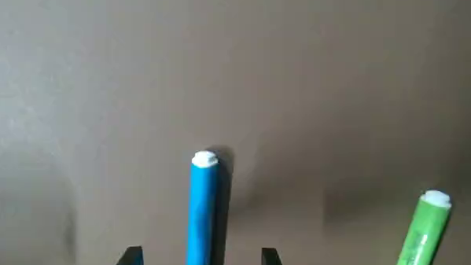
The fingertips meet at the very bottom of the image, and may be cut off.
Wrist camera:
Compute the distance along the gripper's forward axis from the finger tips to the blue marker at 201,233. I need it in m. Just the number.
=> 0.028
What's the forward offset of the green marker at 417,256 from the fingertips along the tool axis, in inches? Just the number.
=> 1.0
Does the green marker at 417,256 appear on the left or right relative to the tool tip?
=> right
